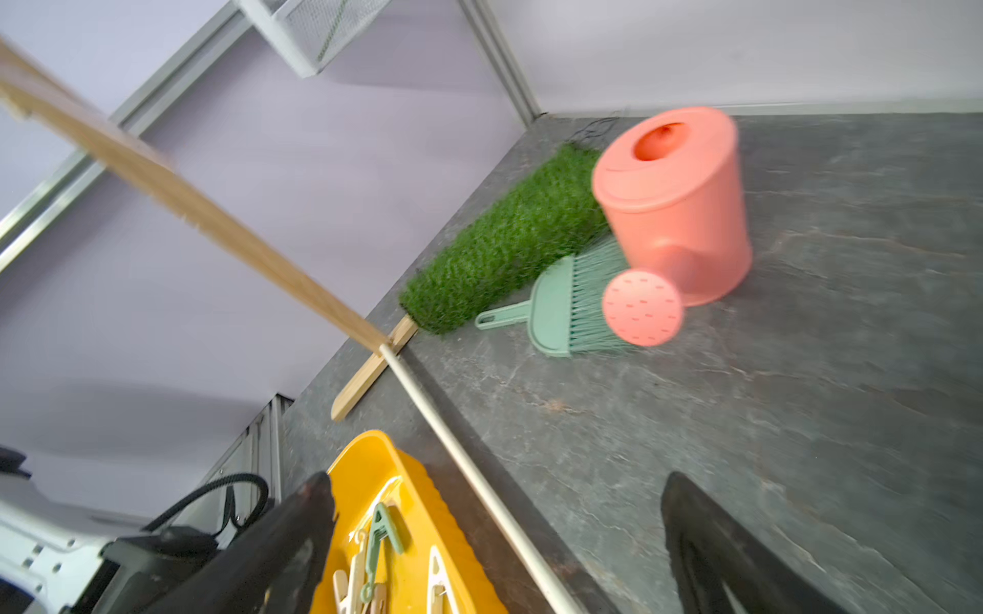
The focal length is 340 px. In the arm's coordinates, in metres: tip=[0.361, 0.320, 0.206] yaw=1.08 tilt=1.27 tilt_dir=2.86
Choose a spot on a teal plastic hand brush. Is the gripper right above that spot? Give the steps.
Teal plastic hand brush: at (553, 308)
Spot straight below the gripper: (668, 576)
Error right in the picture ~ -0.046 m
Error up in the picture ~ 0.217 m
Picture right, in the arm's axes = (cos(yaw), sin(yaw)) = (cos(1.08), sin(1.08)) = (0.471, 0.882)
Picture up, in the arm's axes = (-sin(yaw), cos(yaw)) = (-0.882, 0.471)
Move = error right * picture right + error up * picture up = -0.046 * (0.471, 0.882) + 0.217 * (-0.882, 0.471) = (-0.213, 0.062) m
Goal = tip + move = (0.361, 0.320) + (-0.213, 0.062) = (0.148, 0.382) m
Length of the move = sqrt((-0.213)**2 + 0.062**2) = 0.222 m
Lined up (within 0.02 m)? 0.222 >= 0.02, so no
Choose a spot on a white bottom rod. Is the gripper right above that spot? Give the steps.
White bottom rod: at (472, 475)
Spot straight below the gripper: (668, 576)
Error right in the picture ~ -0.135 m
Error up in the picture ~ 0.071 m
Picture right, in the arm's axes = (cos(yaw), sin(yaw)) = (cos(1.08), sin(1.08)) = (0.471, 0.882)
Picture up, in the arm's axes = (-sin(yaw), cos(yaw)) = (-0.882, 0.471)
Move = error right * picture right + error up * picture up = -0.135 * (0.471, 0.882) + 0.071 * (-0.882, 0.471) = (-0.126, -0.086) m
Goal = tip + move = (0.361, 0.320) + (-0.126, -0.086) = (0.235, 0.234) m
Length of the move = sqrt((-0.126)**2 + (-0.086)**2) = 0.153 m
Lined up (within 0.02 m)? 0.153 >= 0.02, so no
